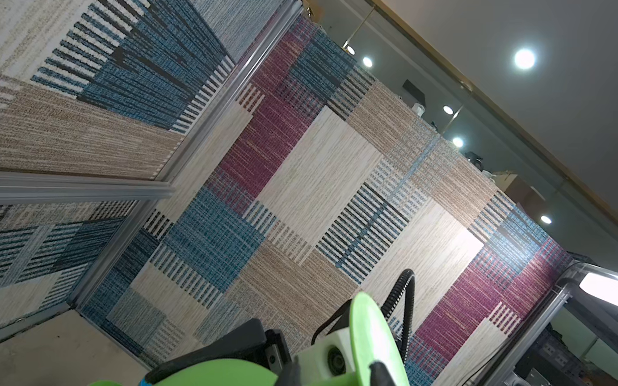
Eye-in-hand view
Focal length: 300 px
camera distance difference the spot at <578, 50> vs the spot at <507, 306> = 81.5 cm
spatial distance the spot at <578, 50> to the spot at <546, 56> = 18.5 cm
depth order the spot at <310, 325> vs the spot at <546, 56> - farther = The spot at <546, 56>
